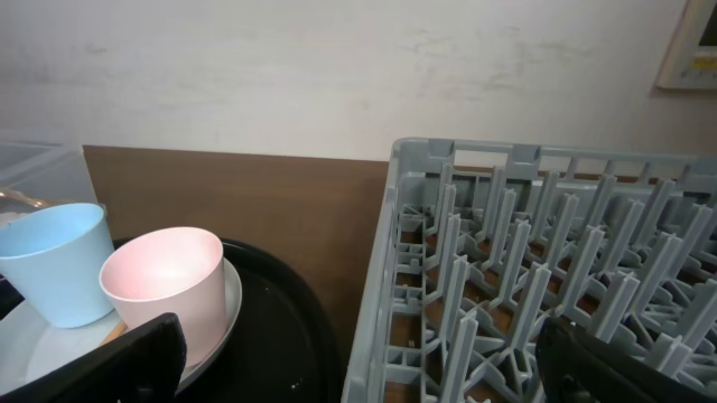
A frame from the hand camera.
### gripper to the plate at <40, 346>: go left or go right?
The side of the gripper that the plate at <40, 346> is on is the left.

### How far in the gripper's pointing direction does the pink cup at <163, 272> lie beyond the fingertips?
The forward distance from the fingertips along the gripper's pointing direction to the pink cup at <163, 272> is 15.5 centimeters.

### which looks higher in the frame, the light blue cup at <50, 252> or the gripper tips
In the frame, the light blue cup at <50, 252> appears higher than the gripper tips.

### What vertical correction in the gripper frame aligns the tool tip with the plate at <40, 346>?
For the arm to point straight at the plate at <40, 346>, its up/down shift in gripper coordinates is 15.3 centimeters down.

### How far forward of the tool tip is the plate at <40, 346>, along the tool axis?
Counting only the direction the gripper points, the plate at <40, 346> is ahead of the jaw tips by 13.9 centimeters.

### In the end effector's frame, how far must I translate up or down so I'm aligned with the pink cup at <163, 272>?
The up/down move of the end effector in its own frame that lines it up with the pink cup at <163, 272> is 9.3 centimeters down.

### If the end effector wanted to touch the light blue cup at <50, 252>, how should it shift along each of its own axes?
Measured from the fingertips in the gripper's own frame, the light blue cup at <50, 252> lies 21.3 centimeters left, 6.5 centimeters down and 14.0 centimeters forward.

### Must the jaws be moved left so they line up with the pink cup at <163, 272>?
Yes

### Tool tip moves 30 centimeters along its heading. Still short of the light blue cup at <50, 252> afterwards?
No

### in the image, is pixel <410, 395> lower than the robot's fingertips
Yes.

